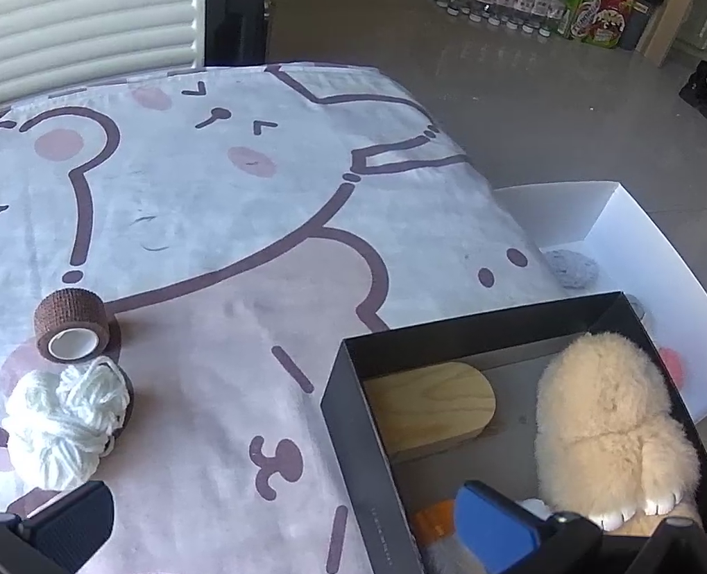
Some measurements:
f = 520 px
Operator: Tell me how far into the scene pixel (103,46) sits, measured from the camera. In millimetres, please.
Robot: Roughly 434 mm.
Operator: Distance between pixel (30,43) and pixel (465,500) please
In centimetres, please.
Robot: Approximately 52.1 cm.
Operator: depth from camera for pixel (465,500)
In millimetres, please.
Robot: I'd estimate 124 mm.
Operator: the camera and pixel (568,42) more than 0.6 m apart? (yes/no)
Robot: Yes.
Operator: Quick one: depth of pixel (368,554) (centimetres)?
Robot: 24.2 cm from the camera.
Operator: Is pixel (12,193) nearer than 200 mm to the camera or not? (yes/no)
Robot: No.
